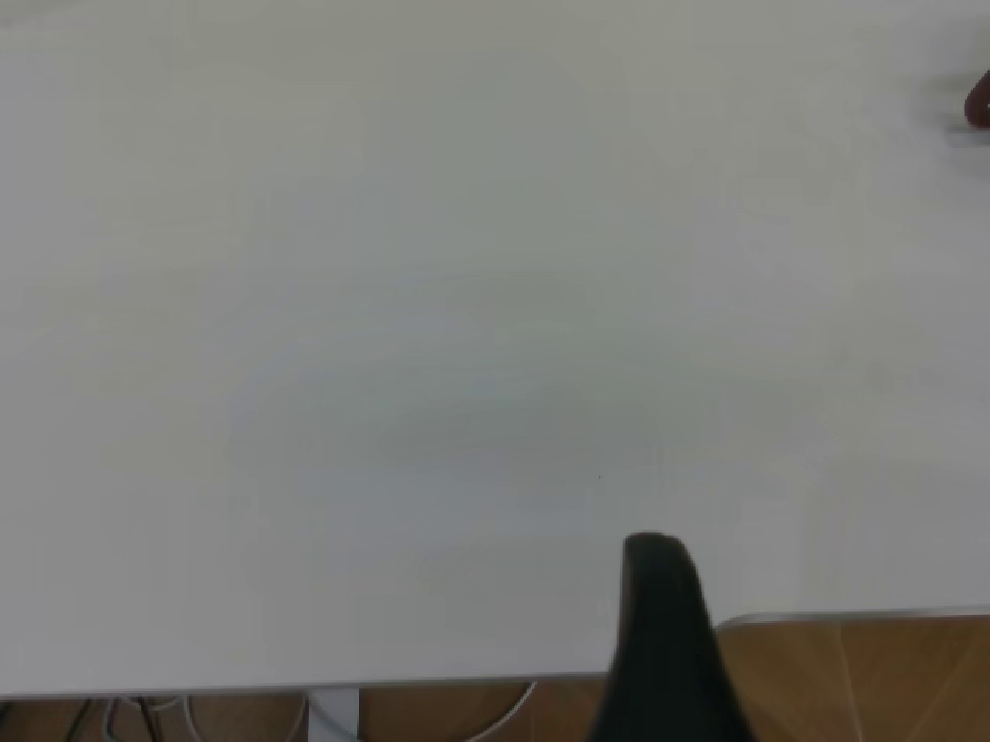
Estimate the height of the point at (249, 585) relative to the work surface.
Its height is 0 mm.
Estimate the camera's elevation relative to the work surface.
It's 463 mm up.
